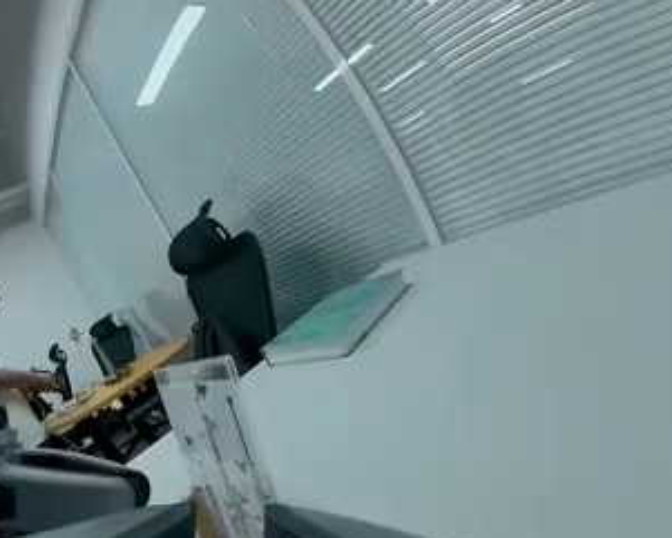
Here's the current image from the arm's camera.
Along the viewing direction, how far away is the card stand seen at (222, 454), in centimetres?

13.9 cm.

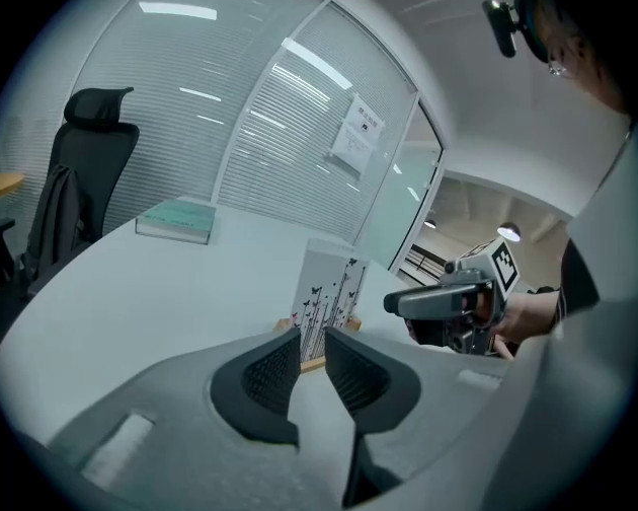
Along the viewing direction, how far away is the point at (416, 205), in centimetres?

170.6 cm.

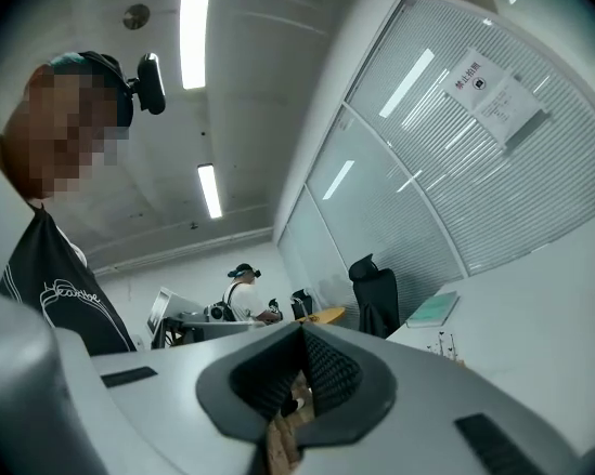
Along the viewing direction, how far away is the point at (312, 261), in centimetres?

258.7 cm.

